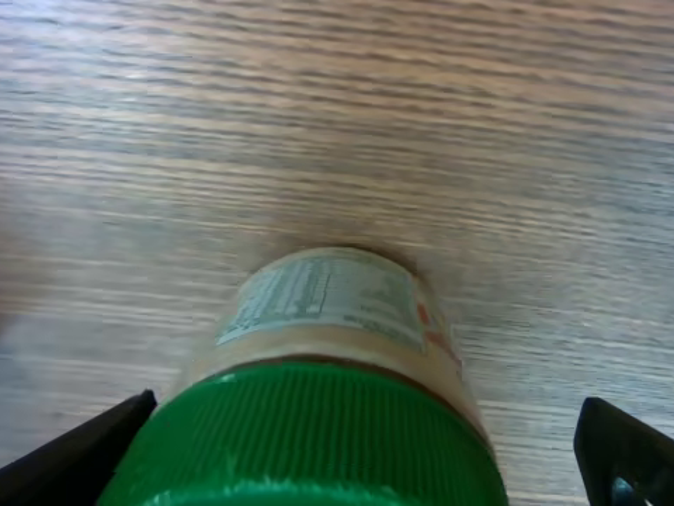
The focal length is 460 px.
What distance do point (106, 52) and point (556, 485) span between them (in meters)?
0.188

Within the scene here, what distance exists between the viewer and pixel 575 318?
129mm

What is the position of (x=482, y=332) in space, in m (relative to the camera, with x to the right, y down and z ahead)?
(0.043, 0.024, 0.133)

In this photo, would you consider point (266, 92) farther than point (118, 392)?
No

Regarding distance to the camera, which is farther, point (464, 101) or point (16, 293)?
point (16, 293)

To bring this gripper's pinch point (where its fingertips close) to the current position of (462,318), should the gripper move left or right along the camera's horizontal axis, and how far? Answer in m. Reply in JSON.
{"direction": "right", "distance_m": 0.031}

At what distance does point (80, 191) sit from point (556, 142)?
128 mm

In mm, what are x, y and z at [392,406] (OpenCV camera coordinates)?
(8, 21, 61)

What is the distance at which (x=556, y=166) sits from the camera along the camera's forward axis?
0.381 feet

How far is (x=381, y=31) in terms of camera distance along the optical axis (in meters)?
0.110

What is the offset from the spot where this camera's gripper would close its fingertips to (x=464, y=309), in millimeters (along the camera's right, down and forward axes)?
(31, -18, 36)

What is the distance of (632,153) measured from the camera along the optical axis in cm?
11.3

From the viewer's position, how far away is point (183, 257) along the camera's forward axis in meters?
0.132

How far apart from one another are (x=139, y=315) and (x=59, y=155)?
49 millimetres

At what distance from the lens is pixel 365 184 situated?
0.122m

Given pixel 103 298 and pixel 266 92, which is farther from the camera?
pixel 103 298

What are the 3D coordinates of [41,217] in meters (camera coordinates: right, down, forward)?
(-0.082, -0.010, 0.132)

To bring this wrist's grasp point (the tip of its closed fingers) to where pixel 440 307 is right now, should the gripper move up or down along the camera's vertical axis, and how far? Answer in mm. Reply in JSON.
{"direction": "up", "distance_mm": 19}

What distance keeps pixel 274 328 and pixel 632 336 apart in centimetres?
11.2

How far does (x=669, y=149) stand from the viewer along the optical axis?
0.112m

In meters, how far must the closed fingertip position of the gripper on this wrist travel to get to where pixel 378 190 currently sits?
0.058

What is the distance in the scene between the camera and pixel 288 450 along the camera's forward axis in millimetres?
51

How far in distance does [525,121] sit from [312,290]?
0.070 meters

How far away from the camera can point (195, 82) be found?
11.7cm

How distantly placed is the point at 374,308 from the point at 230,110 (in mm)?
66
